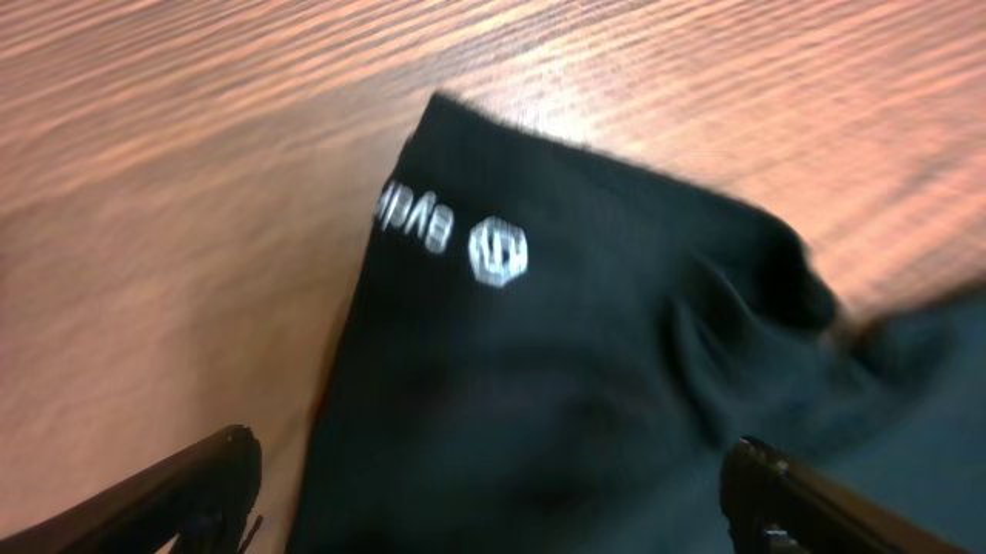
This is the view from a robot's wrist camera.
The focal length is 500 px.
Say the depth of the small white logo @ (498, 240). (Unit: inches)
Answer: 6.1
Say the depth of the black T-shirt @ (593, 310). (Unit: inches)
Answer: 6.3
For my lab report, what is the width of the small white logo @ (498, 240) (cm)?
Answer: 1.8
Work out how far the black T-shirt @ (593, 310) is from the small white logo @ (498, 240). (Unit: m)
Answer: 0.038
